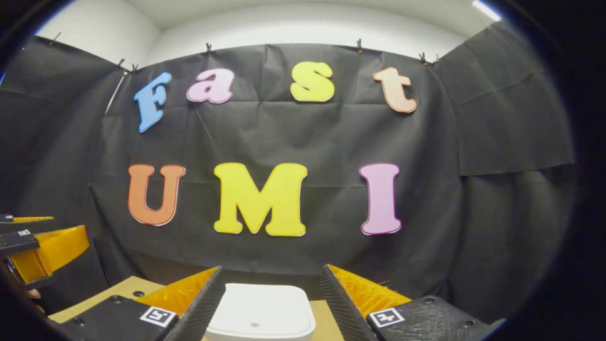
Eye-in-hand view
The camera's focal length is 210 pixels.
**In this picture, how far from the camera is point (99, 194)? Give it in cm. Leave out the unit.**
56.5

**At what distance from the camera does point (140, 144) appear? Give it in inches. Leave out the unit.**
27.2

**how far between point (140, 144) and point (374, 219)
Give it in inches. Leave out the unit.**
40.0

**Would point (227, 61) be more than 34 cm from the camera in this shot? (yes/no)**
yes

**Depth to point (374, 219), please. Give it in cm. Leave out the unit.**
67.5

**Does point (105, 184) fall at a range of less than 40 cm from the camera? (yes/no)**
no

